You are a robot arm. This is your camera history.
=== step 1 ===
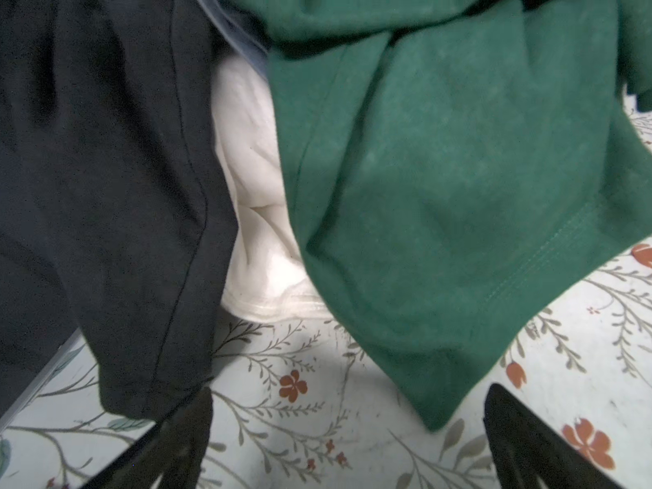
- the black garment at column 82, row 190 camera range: 10 cm
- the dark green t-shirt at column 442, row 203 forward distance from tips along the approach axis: 3 cm
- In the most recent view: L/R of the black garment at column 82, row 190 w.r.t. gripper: left
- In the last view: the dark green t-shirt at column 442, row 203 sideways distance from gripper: right: 3 cm
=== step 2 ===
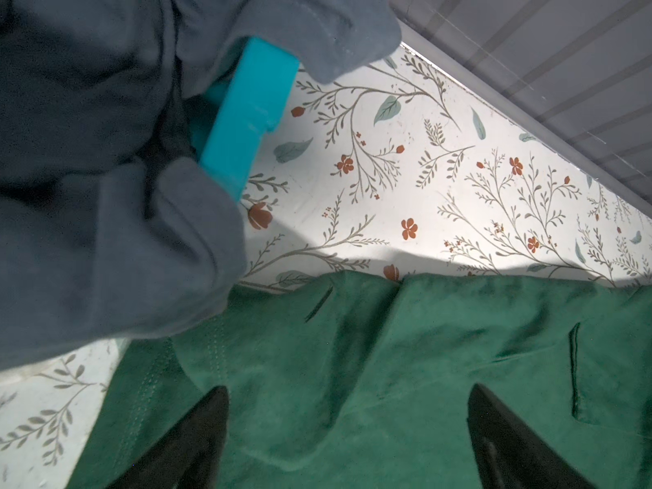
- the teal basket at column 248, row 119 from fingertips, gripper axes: left: 3 cm; up: 8 cm; forward: 3 cm
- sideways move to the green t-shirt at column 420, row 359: right: 6 cm
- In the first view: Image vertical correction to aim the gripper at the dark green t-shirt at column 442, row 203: up
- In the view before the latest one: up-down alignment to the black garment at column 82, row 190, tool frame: up: 6 cm
